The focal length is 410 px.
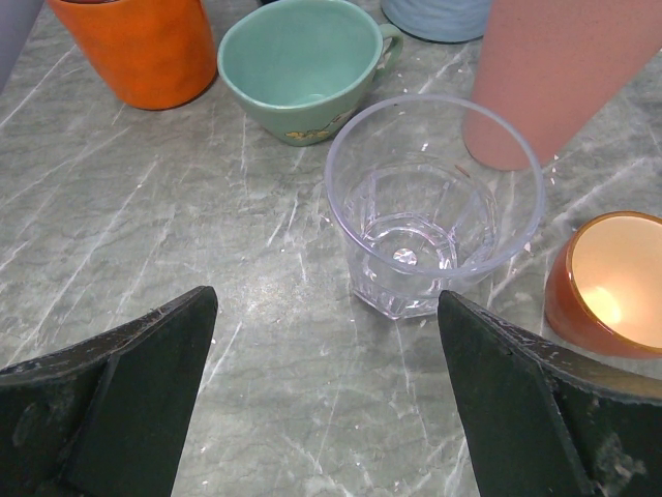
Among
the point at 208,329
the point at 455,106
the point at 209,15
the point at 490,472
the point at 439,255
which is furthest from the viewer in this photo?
the point at 209,15

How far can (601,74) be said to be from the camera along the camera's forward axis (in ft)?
0.586

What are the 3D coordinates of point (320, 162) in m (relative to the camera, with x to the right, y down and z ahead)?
(-0.006, -0.059, 0.269)

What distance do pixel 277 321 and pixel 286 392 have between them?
1.50 inches

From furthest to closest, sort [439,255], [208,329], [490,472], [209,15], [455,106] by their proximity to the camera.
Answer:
[209,15] > [439,255] > [455,106] > [208,329] > [490,472]

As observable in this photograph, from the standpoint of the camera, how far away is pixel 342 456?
7.69 inches

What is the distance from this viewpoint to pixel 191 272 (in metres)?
0.238

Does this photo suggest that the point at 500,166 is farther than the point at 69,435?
Yes

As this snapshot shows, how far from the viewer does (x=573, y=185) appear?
0.838 ft

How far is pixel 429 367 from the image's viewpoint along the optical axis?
0.212m

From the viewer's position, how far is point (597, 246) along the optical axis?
0.193m

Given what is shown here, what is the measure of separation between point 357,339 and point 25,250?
0.211 metres

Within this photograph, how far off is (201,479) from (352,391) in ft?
0.274

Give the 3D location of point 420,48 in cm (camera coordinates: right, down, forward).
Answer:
(7.0, -15.7, 31.2)

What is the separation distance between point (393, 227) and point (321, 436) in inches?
4.84

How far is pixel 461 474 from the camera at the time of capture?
0.190 m

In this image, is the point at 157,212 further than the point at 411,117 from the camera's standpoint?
Yes

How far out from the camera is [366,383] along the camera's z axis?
0.209 m

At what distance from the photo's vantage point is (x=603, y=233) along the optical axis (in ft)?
0.616

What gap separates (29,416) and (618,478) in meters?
0.089

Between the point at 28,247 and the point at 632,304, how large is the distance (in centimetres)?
34.7

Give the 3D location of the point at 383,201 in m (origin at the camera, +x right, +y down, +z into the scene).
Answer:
(0.032, -0.029, 0.240)

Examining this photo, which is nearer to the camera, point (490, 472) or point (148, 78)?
point (490, 472)
